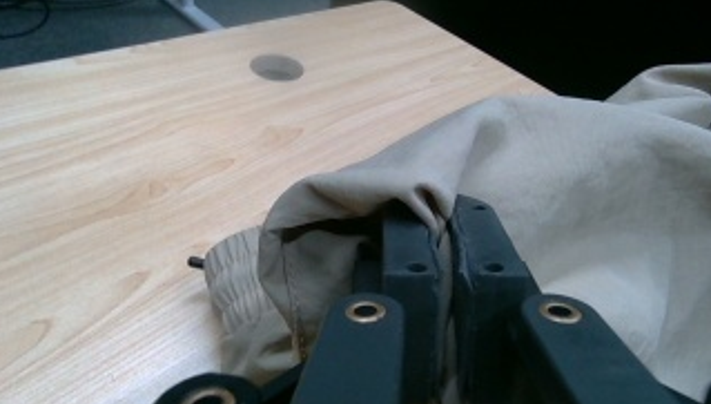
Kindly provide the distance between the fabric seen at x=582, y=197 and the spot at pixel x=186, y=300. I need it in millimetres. around 213 mm
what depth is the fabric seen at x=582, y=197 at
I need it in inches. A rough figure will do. around 6 in
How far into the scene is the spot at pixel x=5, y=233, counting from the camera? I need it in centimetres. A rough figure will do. around 28 cm
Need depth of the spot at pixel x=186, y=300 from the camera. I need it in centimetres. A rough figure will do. around 27 cm
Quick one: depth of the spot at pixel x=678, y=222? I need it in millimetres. around 166 mm
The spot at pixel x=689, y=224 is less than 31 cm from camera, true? yes
